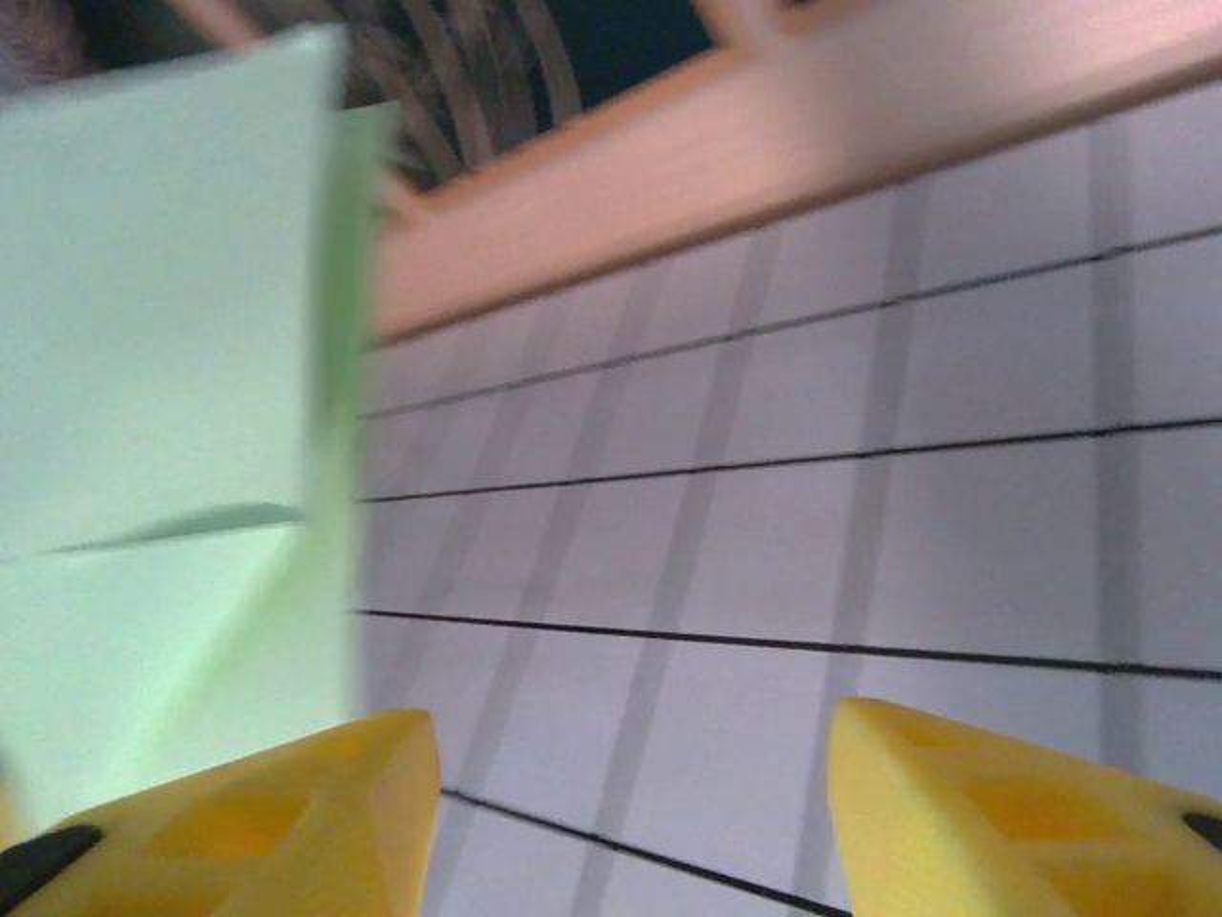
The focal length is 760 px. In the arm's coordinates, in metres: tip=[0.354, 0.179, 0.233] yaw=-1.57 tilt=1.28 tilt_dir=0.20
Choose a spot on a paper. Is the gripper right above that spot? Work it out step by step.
Paper: at (153, 383)
Spot straight below the gripper: below the picture
Error right in the picture: about -0.066 m
Error up in the picture: about 0.064 m
Picture right, in the arm's axes = (cos(yaw), sin(yaw)) = (cos(-1.57), sin(-1.57)) = (0.001, -1.000)
Picture up, in the arm's axes = (-sin(yaw), cos(yaw)) = (1.000, 0.001)
Move = error right * picture right + error up * picture up = -0.066 * (0.001, -1.000) + 0.064 * (1.000, 0.001) = (0.064, 0.066) m
Goal = tip + move = (0.354, 0.179) + (0.064, 0.066) = (0.418, 0.245) m
Length of the move = sqrt(0.064^2 + 0.066^2) = 0.092 m
Lined up (within 0.02 m)? 0.092 >= 0.02, so no
